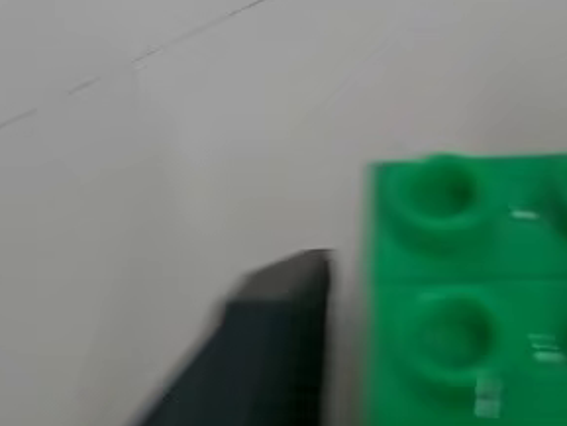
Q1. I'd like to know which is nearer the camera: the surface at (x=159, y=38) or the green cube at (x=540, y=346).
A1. the green cube at (x=540, y=346)

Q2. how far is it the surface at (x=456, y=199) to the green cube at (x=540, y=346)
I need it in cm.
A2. 1.9cm

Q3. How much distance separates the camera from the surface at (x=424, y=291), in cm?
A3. 7.1cm

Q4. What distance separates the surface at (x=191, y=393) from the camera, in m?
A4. 0.072m

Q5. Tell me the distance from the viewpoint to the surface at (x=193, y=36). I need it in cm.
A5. 15.9cm

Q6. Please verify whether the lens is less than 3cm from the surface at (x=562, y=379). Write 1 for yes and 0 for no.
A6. 0

